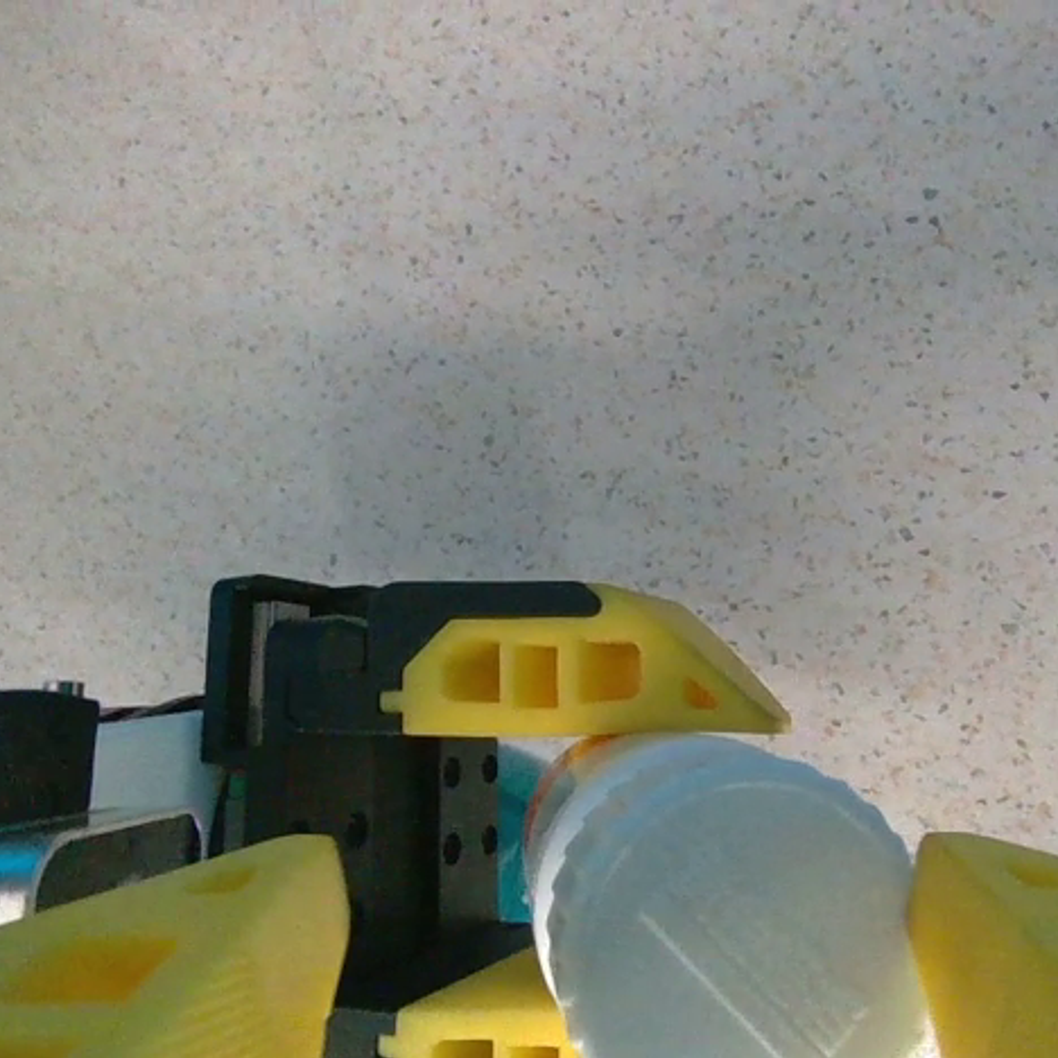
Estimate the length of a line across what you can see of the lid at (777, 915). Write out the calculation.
Physical size ≈ 3.6 cm
Opposite edges: (559, 915), (903, 915)
Size in pixels = 903 − 559 = 344 px
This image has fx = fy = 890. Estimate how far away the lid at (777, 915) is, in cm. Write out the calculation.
Distance = focal length × physical size ÷ size in pixels = 890 × 3.6 ÷ 344 = 9.3 cm
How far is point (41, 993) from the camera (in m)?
0.067
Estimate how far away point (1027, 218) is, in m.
0.261
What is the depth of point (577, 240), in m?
0.323
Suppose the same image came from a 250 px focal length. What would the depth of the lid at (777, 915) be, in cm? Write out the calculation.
Distance = focal length × physical size ÷ size in pixels = 250 × 3.6 ÷ 344 = 2.6 cm
